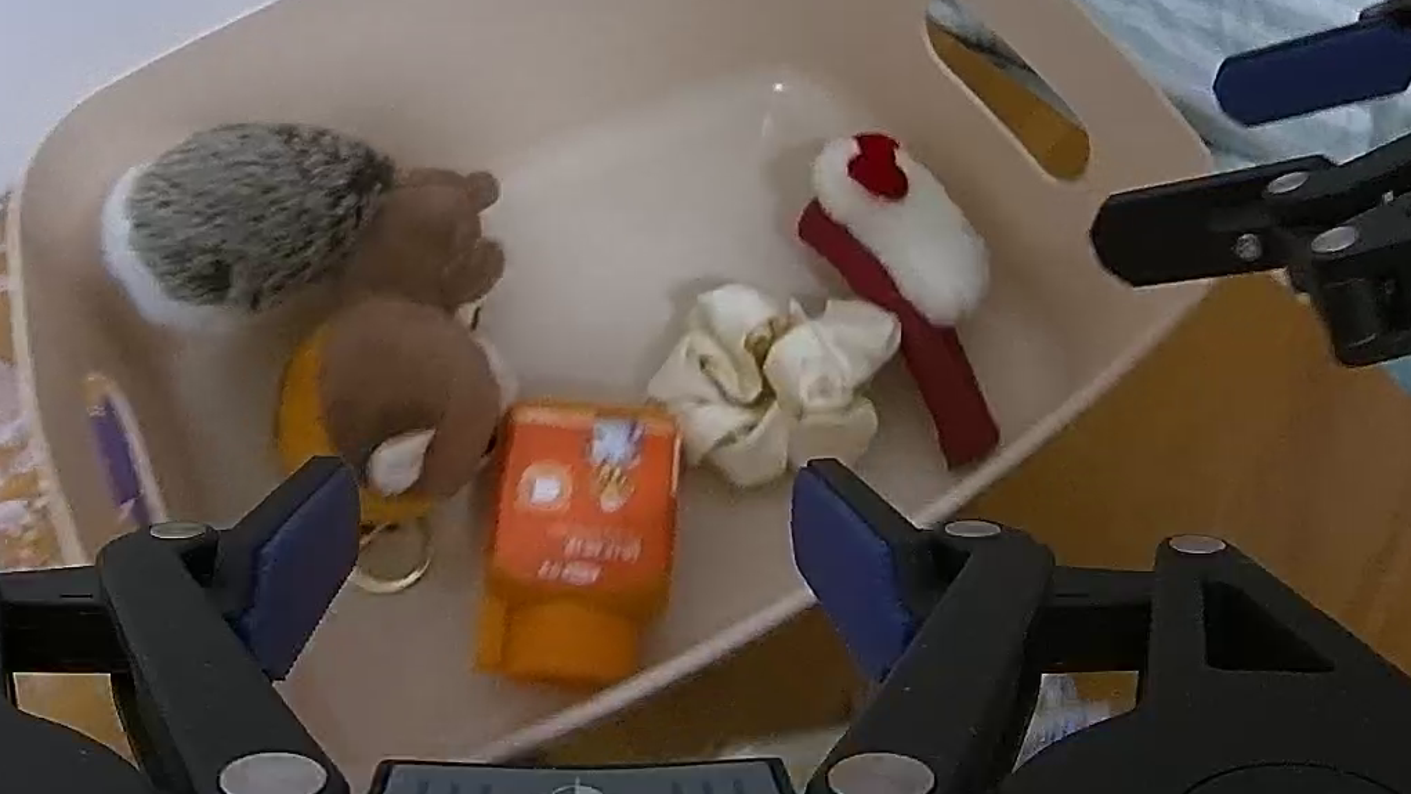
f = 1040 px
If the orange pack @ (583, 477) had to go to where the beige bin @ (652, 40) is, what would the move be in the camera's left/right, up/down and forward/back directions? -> Right 2.5 cm, up 13.9 cm and forward 8.1 cm
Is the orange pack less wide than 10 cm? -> Yep
